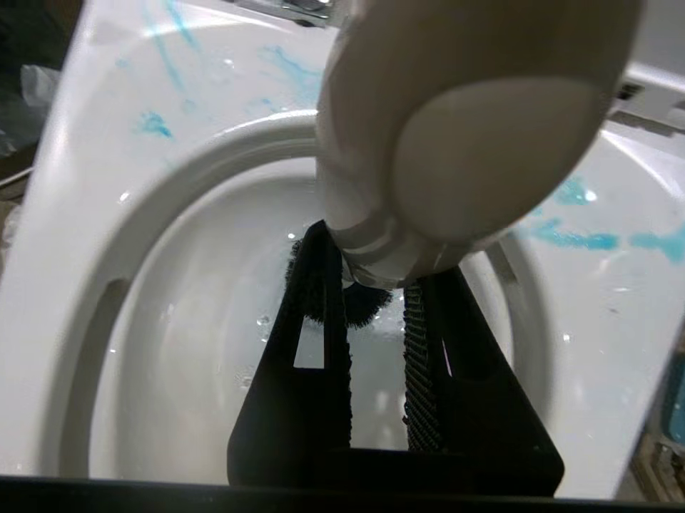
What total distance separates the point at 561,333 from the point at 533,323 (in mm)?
20

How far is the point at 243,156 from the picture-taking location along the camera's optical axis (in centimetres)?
30.0

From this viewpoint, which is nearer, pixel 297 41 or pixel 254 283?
pixel 297 41

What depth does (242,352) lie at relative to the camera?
16.50 inches

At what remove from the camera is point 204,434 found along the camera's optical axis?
39.0 centimetres

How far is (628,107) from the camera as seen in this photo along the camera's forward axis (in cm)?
25.9

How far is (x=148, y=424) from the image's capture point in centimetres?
35.2

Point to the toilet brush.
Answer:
(476, 127)

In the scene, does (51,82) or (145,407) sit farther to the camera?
(51,82)

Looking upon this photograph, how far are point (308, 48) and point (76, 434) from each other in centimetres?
28.5

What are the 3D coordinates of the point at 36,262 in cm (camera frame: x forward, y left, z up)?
(26.0, 17.8, -0.3)

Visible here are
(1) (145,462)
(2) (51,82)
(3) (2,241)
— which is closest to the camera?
(1) (145,462)

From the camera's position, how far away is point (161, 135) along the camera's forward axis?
0.877 feet

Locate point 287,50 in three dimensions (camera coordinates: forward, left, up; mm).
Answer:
(271, 33, 122)

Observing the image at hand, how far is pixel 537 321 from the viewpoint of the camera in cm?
28.2

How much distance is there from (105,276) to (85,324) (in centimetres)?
3.2

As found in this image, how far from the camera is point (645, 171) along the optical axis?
272mm

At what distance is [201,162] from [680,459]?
0.717m
